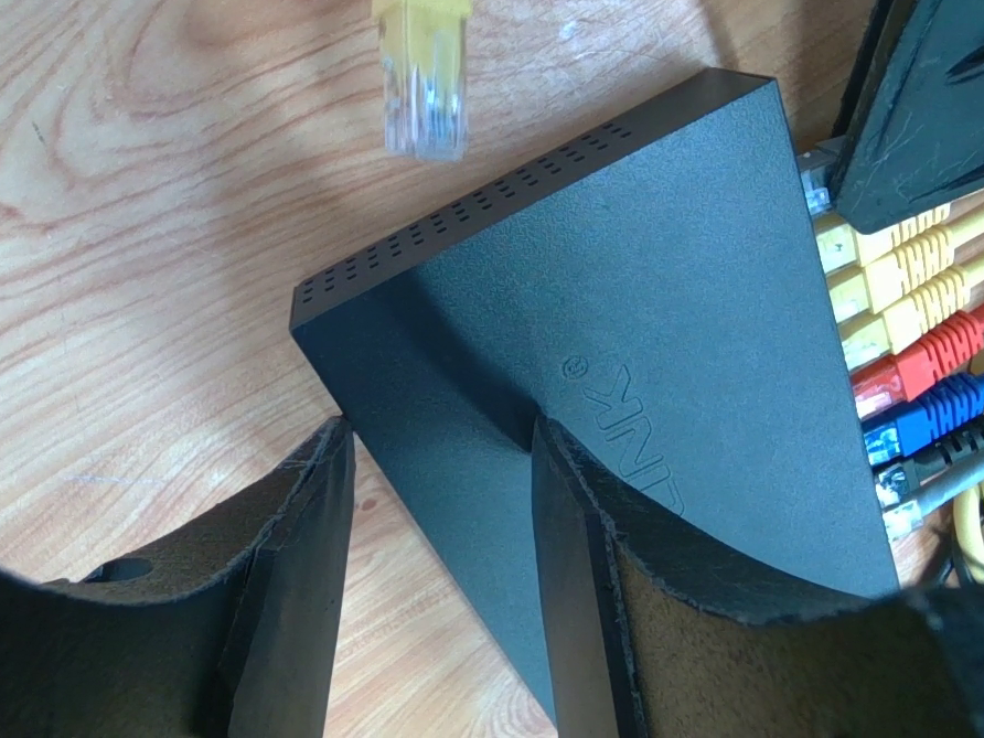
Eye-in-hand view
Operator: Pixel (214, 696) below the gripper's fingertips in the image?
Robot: yes
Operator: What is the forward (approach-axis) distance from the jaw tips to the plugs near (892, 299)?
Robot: ~1.2 inches
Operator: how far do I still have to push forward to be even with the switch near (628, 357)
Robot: ~0.4 inches
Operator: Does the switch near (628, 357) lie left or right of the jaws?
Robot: right
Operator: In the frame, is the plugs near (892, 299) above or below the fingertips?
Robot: above
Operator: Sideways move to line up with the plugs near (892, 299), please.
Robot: right by 4.0 inches
